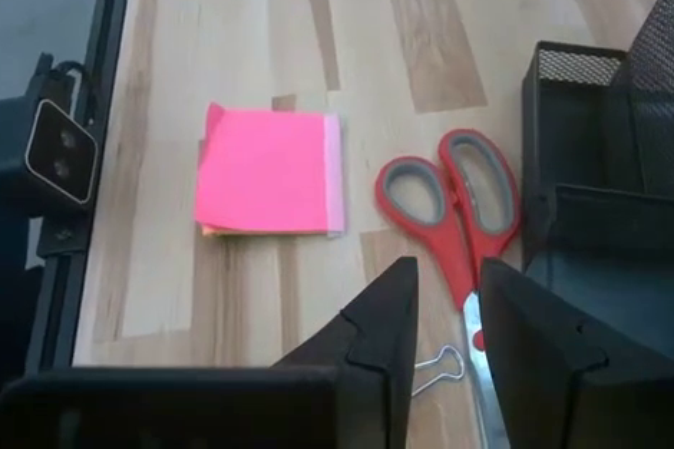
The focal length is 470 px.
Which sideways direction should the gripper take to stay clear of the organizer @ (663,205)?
Left

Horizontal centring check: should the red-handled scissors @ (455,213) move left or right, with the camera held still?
Left

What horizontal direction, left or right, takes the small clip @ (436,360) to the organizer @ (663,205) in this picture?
Right

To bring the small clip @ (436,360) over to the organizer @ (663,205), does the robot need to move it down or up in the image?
Up

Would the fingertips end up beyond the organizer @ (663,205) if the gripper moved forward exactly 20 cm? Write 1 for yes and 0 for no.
1

